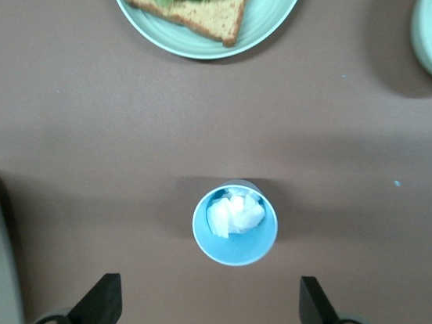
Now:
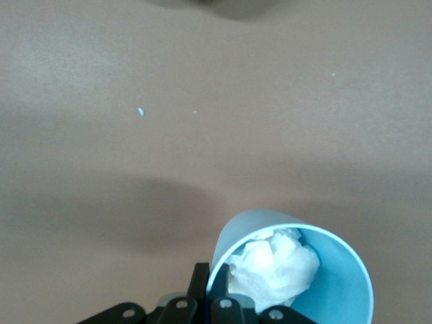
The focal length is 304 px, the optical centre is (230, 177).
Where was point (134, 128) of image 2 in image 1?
[390, 197]
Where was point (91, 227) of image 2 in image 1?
[353, 277]
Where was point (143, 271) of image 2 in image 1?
[394, 309]
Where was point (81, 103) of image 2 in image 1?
[348, 182]
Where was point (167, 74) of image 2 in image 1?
[419, 151]
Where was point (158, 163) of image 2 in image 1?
[409, 223]
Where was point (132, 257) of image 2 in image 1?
[385, 299]
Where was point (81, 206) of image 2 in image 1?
[345, 261]
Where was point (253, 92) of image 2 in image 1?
out of view
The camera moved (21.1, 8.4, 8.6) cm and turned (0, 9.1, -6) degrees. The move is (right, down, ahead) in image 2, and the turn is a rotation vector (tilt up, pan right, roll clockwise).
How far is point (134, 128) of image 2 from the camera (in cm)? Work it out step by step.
Same point in image 1: (390, 197)
Lens distortion: small
Without the rotation = (390, 197) rotated by (0, -9.1, 6) degrees = (330, 209)
Shift in x = 330 - 134 = 196 px
Pixels from centre = 330 - 230 = 100 px
Depth = (focal length * move right - pixels from centre * move ahead) / shift = (304 * 21.1 - 100 * 8.6) / 196 = (6414.4 - 860) / 196 = 5554.4 / 196 = 28.3 cm
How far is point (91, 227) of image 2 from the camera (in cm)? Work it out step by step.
Same point in image 1: (353, 277)
Lens distortion: small
Without the rotation = (353, 277) rotated by (0, -9.1, 6) degrees = (289, 282)
Shift in x = 289 - 91 = 198 px
Pixels from centre = 289 - 230 = 59 px
Depth = (focal length * move right - pixels from centre * move ahead) / shift = (304 * 21.1 - 59 * 8.6) / 198 = (6414.4 - 507.4) / 198 = 5907 / 198 = 29.8 cm
